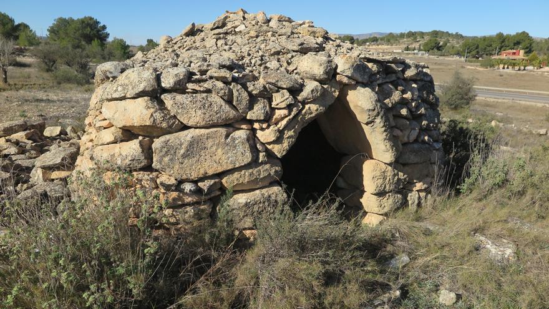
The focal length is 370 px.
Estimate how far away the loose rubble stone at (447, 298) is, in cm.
290.8
